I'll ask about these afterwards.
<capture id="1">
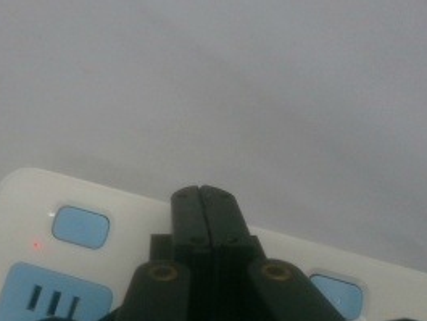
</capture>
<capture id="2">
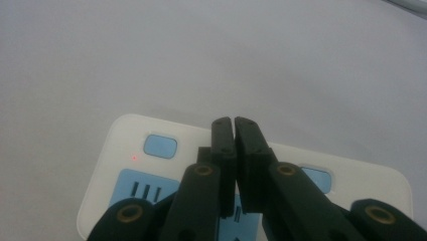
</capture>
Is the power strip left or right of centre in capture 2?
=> Left
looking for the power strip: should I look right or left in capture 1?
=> Left
